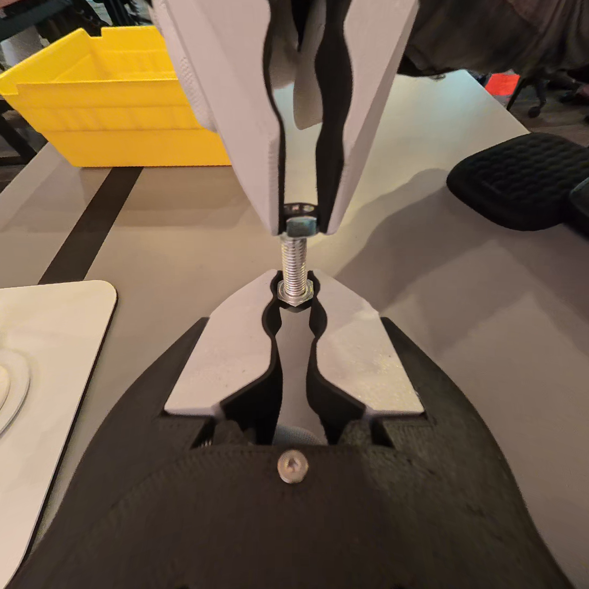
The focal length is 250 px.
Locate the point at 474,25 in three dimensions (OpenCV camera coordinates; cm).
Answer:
(11.1, -16.6, 15.2)

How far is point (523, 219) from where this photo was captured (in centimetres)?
25.7

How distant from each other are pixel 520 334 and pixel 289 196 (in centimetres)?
27.3

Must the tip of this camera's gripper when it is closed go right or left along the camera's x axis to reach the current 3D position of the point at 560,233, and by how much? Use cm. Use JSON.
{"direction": "right", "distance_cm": 28.1}

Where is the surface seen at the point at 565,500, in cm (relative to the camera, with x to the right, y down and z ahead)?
(16.5, 12.5, 15.0)

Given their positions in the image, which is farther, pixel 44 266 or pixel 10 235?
pixel 10 235

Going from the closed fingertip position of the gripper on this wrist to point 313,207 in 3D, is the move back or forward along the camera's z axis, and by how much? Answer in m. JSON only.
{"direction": "back", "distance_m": 0.062}

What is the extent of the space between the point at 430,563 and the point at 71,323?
294 mm

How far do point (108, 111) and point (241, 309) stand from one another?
1.150ft

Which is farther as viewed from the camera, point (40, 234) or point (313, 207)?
point (40, 234)

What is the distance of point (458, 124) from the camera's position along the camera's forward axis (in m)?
0.386

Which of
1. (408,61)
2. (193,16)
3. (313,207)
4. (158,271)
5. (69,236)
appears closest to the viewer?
(193,16)

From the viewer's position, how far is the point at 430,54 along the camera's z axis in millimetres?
158

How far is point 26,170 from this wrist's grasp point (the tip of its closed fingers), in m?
0.496

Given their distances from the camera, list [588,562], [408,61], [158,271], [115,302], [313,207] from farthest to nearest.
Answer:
[158,271] > [115,302] > [408,61] > [588,562] > [313,207]

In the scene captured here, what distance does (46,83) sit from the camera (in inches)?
10.48

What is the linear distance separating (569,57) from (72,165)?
1.851 ft

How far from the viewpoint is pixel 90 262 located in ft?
0.883

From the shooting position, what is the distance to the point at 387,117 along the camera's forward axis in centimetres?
40.8

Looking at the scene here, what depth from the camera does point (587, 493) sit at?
0.152 meters

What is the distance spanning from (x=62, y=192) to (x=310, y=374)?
44.5 cm

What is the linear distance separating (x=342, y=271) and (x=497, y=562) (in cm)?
22.1

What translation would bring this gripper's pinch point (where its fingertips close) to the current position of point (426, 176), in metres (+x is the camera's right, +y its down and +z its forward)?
(0.172, -0.144, 0.180)

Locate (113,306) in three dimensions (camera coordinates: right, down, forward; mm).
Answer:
(-172, 12, 234)

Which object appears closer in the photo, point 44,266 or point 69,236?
point 44,266

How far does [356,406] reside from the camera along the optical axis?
0.209 ft

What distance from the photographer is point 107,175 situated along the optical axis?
0.354 meters
